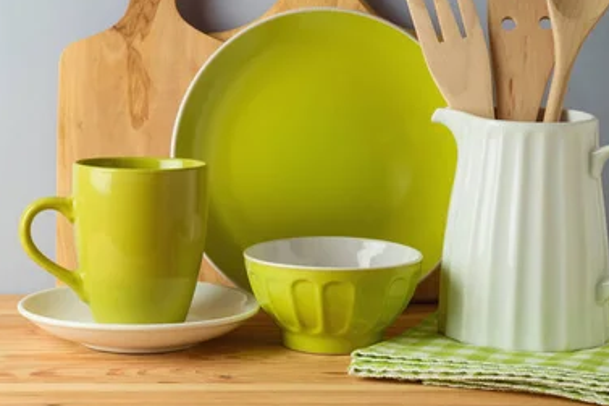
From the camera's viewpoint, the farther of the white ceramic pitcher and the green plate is the green plate.
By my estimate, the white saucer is 1.03 m from the camera.
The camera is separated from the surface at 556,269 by 1.02 m.
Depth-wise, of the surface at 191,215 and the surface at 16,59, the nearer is the surface at 191,215.
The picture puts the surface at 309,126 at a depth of 1.18 m.
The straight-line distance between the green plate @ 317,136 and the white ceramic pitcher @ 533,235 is 0.22 m.
